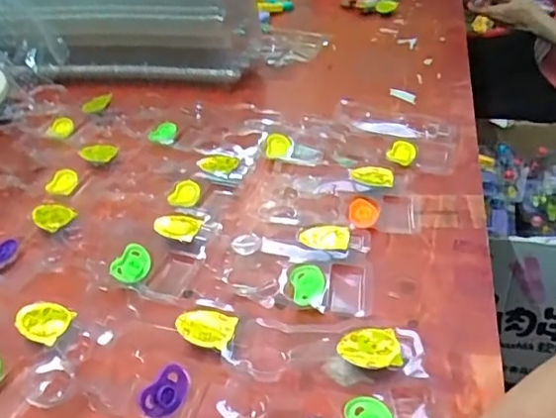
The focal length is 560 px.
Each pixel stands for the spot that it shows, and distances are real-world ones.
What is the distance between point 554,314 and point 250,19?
0.676 meters

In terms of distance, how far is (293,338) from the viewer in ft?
1.610

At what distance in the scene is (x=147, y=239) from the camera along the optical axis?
0.604 metres

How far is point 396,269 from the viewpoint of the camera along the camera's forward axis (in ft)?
1.870

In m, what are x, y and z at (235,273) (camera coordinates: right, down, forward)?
(-0.042, 0.065, 0.561)

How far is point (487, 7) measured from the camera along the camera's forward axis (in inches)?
42.35

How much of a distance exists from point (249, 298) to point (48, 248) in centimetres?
24.2

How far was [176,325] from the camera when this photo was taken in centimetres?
49.7

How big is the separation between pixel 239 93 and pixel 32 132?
325 millimetres

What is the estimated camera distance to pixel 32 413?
0.446 meters

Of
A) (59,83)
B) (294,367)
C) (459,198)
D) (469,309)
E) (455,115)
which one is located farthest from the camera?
(59,83)

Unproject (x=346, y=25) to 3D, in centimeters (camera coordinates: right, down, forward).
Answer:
(14.1, -37.7, 114.9)

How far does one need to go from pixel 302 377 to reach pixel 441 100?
0.559 metres

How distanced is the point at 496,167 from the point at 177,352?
703 millimetres

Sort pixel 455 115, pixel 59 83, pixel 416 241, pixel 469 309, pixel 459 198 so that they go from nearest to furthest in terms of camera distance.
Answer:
pixel 469 309
pixel 416 241
pixel 459 198
pixel 455 115
pixel 59 83

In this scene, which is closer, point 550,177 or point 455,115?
point 455,115

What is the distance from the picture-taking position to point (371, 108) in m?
0.824

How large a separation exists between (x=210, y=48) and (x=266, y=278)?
48.8 cm

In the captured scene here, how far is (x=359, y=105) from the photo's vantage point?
0.830 m

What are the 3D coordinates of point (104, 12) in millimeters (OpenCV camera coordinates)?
(-280, -317, 903)

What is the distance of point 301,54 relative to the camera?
1.053 metres

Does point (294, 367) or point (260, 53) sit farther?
point (260, 53)

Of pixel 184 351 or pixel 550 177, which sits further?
pixel 550 177
